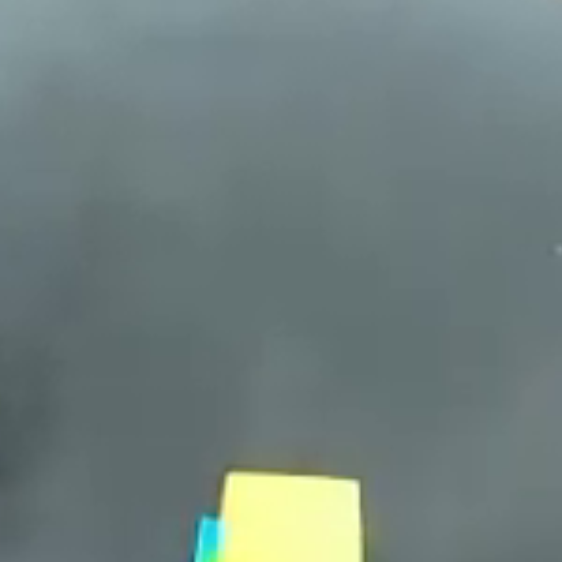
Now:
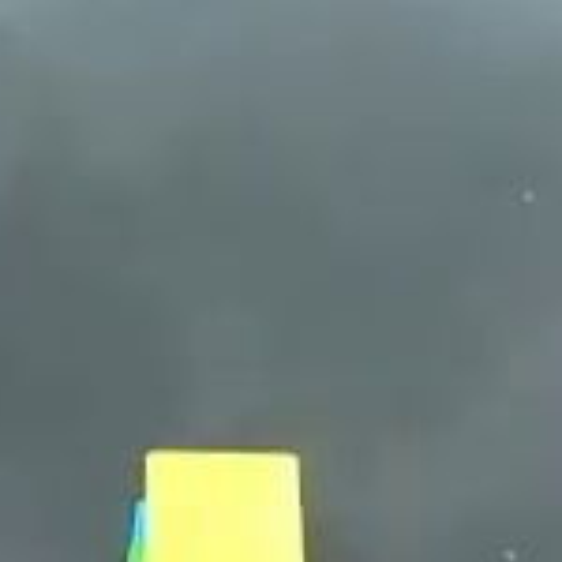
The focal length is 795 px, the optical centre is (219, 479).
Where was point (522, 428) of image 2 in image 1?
[548, 464]
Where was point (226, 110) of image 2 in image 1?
[279, 156]
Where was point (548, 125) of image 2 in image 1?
out of view
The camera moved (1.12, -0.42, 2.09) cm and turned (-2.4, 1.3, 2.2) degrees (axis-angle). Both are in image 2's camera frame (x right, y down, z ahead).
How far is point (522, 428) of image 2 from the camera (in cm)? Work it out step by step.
Match in image 1: (548, 464)
Lens distortion: too large to triangulate
Depth by eye ≈ 26.9 cm
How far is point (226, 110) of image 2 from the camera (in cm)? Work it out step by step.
Match in image 1: (279, 156)
Lens distortion: too large to triangulate
Depth by eye ≈ 33.1 cm
